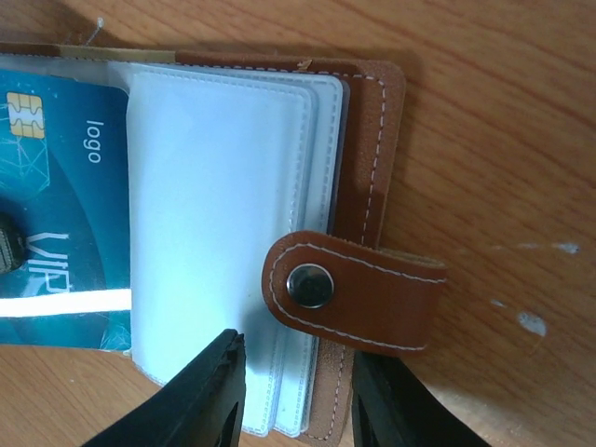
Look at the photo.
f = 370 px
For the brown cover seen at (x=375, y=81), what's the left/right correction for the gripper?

Right by 1.5 centimetres.

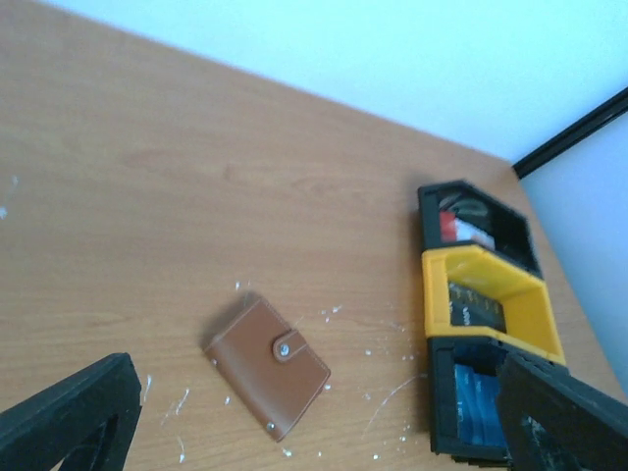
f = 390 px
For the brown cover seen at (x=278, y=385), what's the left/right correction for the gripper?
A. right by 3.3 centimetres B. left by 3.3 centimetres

B

